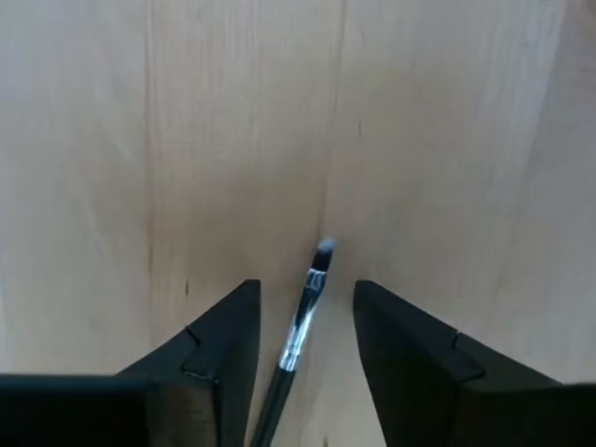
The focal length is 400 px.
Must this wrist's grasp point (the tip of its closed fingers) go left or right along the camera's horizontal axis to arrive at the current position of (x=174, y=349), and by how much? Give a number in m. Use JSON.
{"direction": "left", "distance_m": 0.023}

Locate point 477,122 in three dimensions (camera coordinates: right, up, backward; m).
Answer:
(0.042, 0.024, -0.098)

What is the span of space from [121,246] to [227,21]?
0.065m

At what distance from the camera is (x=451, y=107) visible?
0.097 meters

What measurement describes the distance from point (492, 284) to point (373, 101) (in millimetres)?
57

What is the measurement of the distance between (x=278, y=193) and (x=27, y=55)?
7.2 cm

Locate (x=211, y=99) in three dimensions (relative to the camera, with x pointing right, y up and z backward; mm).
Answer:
(-21, 30, -98)

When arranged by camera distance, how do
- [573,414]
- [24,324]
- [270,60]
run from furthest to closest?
[24,324] > [270,60] > [573,414]

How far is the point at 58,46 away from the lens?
95 mm

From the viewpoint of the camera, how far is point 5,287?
0.369 feet

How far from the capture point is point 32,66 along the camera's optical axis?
9.6 cm

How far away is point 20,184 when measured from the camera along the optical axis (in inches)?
4.10

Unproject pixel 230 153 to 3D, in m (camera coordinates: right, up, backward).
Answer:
(-0.017, 0.018, -0.101)

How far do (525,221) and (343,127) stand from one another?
5.2 centimetres

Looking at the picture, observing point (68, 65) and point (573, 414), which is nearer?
point (573, 414)

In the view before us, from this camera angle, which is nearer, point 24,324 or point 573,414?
point 573,414

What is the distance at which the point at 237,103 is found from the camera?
98 mm

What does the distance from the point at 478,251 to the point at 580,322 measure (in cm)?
3.5

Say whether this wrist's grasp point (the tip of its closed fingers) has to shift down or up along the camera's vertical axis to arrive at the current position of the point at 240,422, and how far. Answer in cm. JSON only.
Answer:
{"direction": "down", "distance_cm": 1.9}

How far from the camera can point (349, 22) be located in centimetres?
9.3

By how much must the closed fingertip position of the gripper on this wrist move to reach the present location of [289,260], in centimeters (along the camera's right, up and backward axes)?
(-0.5, 1.0, 0.1)

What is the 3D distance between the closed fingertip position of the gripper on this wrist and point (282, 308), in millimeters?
8

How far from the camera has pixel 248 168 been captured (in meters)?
0.102

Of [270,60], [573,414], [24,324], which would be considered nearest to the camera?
[573,414]

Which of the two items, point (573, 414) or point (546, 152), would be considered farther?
point (546, 152)

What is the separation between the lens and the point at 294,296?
4.38 inches
